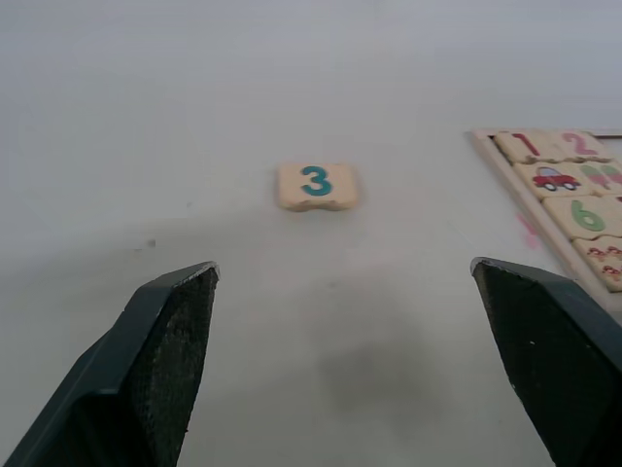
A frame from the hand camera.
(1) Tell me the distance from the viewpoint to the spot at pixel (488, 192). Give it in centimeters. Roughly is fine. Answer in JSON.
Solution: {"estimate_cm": 20}
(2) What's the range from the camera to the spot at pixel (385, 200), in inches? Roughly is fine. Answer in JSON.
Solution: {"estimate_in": 7}
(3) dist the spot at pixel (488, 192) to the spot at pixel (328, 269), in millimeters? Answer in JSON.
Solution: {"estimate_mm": 102}
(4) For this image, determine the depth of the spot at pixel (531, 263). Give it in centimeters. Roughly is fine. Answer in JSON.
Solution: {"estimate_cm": 17}
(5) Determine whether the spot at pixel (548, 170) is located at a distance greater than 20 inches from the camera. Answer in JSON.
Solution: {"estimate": false}
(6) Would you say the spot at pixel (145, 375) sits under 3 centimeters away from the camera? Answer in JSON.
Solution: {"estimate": false}
